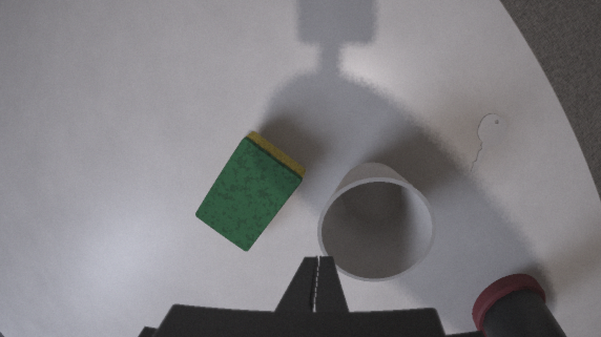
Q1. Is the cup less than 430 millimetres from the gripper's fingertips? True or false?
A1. true

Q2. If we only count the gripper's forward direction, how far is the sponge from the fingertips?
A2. 143 millimetres

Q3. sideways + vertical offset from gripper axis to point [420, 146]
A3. right 80 millimetres / up 11 millimetres

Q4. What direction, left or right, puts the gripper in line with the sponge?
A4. left

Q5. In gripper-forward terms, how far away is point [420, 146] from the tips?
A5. 166 millimetres

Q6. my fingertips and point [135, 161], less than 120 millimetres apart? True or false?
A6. false

